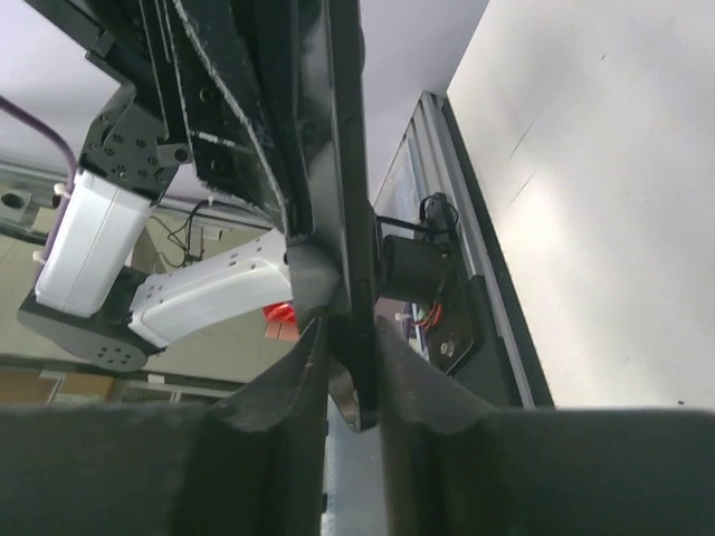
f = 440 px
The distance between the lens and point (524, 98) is 358 millimeters.
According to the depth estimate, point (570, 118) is 298 millimeters from the camera.
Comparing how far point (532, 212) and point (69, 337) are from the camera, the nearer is point (532, 212).
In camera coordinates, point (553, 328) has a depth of 276 millimeters.
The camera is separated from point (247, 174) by 182 millimeters.
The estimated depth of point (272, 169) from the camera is 141 millimeters.
